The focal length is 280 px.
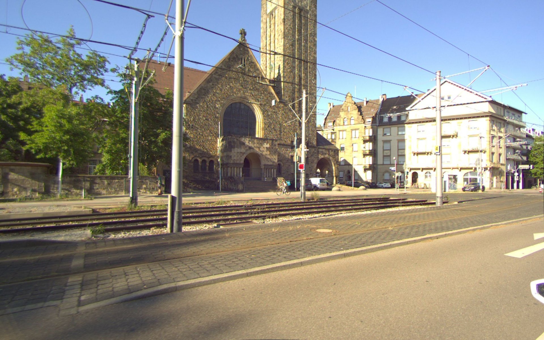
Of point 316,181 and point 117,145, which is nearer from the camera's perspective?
point 117,145

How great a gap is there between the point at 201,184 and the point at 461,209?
29.5 meters

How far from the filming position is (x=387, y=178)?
70.8 metres

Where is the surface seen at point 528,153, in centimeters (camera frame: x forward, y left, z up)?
(7770, -7079, 482)

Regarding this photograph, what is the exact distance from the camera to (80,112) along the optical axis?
74.6ft

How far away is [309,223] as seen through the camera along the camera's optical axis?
8.69m

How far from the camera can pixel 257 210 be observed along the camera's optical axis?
1292 centimetres

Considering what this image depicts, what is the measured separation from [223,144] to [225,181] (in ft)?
15.3

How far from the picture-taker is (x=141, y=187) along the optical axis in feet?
86.7

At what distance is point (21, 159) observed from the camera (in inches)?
990

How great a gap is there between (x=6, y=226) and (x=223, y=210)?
781 centimetres

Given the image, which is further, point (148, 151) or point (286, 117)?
point (286, 117)

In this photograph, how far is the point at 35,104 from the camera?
95.0ft

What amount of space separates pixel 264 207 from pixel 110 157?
60.1 feet

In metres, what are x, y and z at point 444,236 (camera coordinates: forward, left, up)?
(7.09, -4.33, -1.56)

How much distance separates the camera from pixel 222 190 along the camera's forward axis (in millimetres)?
32589

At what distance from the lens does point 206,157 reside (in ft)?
121

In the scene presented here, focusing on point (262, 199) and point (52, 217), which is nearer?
point (52, 217)

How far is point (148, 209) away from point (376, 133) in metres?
68.6

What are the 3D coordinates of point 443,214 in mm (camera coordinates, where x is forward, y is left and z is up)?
(11340, -6891, -1659)

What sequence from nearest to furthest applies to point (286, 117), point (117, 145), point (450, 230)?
point (450, 230), point (117, 145), point (286, 117)

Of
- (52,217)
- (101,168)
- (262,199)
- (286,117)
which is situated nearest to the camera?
(52,217)

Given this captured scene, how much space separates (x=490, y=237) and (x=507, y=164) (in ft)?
260
